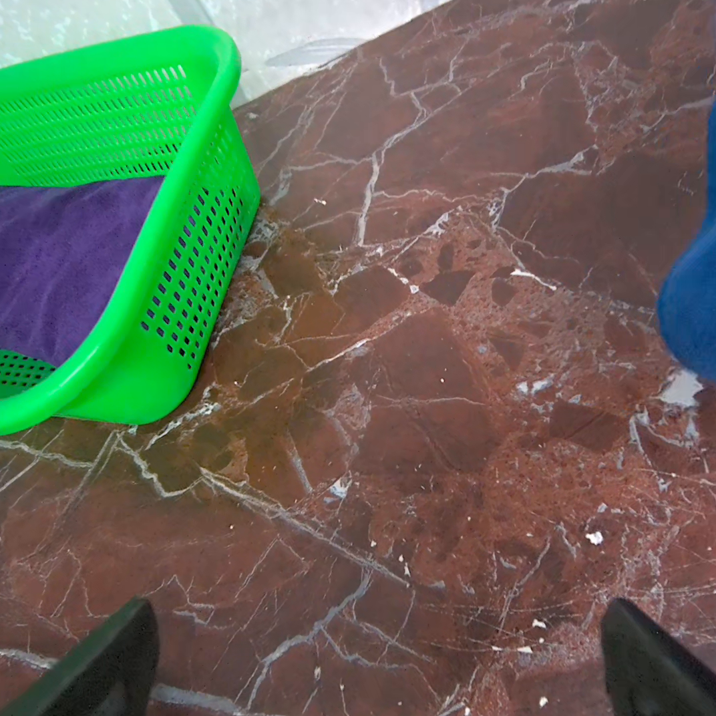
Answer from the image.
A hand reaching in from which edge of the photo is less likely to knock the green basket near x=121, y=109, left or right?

right

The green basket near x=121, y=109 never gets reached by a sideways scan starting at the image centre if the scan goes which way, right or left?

right

